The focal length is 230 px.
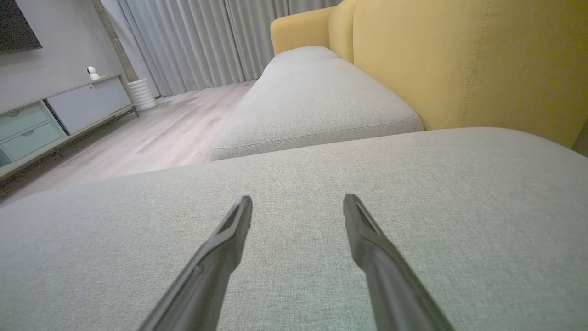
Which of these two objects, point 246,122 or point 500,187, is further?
point 246,122

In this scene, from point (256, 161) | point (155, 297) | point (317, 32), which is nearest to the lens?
point (155, 297)

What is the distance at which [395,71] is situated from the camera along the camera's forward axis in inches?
27.94

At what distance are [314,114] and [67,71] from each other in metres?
2.970

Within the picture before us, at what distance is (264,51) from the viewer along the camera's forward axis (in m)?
3.228

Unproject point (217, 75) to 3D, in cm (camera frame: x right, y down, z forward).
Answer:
(-117.5, -166.1, 342.1)

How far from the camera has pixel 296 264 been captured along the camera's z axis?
0.190 m

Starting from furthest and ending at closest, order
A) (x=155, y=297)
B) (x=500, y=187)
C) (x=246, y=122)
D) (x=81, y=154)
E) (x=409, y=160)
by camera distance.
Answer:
1. (x=81, y=154)
2. (x=246, y=122)
3. (x=409, y=160)
4. (x=500, y=187)
5. (x=155, y=297)

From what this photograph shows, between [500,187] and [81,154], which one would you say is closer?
[500,187]

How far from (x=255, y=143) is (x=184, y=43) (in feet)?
11.791

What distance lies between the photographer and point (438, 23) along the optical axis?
460mm

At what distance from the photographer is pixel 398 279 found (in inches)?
2.51

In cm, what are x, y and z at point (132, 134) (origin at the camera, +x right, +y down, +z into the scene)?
(-151.7, -46.6, 208.5)

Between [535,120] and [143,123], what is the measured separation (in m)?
2.862

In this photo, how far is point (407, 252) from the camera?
0.604 feet

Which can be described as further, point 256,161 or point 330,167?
point 256,161

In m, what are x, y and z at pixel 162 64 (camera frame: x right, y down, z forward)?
(-1.991, -1.807, 3.356)

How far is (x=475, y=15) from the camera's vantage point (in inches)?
14.66

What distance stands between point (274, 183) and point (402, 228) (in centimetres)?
15.9

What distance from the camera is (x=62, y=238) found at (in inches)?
10.90

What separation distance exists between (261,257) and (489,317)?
0.548 feet

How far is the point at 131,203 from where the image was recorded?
31.8 cm

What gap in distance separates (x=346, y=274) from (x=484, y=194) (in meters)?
0.170
